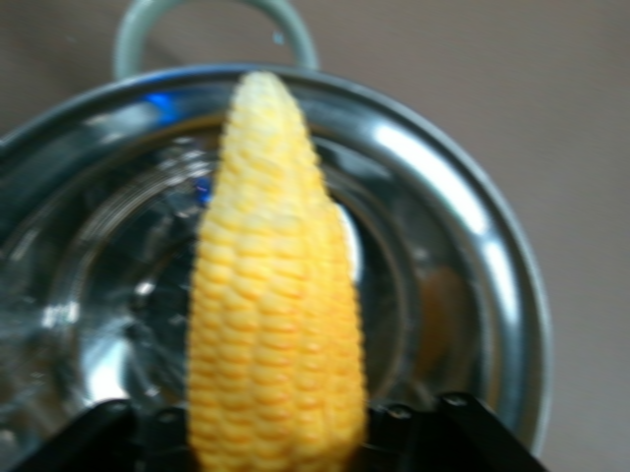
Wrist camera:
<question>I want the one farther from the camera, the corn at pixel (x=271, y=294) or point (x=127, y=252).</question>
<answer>point (x=127, y=252)</answer>
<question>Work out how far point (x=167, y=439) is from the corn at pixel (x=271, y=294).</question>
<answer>5.0 centimetres</answer>
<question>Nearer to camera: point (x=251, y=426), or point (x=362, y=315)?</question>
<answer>point (x=251, y=426)</answer>
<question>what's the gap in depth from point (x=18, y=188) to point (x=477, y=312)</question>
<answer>3.8 centimetres</answer>
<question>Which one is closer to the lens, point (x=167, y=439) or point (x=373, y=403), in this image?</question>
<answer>point (x=167, y=439)</answer>
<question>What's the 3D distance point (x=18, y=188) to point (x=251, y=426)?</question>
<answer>11.4 centimetres</answer>
